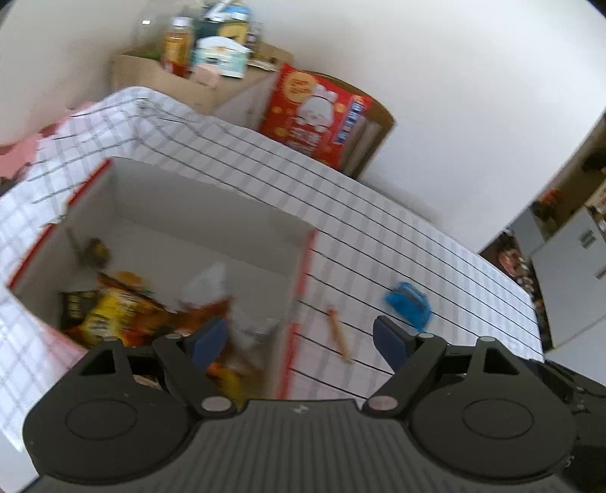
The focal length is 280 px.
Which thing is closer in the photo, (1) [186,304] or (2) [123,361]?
(2) [123,361]

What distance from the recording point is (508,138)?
876 millimetres

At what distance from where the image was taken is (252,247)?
0.36 metres

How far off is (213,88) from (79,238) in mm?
507

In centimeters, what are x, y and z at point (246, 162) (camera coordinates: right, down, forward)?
(-10.2, -16.9, 51.0)

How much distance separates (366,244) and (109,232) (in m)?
0.41

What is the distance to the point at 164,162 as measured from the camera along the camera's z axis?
1.457 feet

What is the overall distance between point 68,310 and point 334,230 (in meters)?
0.42

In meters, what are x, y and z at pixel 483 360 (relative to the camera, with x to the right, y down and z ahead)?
(0.059, 0.035, 0.073)

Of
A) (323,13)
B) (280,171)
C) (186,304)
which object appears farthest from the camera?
(323,13)

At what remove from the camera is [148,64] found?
19.13 inches

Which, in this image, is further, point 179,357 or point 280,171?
point 280,171

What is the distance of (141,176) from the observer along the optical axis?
29.8 centimetres

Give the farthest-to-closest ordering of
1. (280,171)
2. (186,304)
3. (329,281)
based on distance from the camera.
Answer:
1. (280,171)
2. (329,281)
3. (186,304)

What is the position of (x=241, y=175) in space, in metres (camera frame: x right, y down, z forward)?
(-0.106, -0.138, 0.487)

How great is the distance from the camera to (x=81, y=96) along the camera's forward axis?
460 mm

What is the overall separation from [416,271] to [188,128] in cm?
53.2

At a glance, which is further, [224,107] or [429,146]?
[429,146]

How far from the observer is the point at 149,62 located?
19.01 inches

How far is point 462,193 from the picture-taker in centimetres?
114.2

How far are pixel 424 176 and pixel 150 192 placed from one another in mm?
1141

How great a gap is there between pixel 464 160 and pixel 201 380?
4.205 ft

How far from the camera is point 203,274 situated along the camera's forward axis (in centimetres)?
32.3
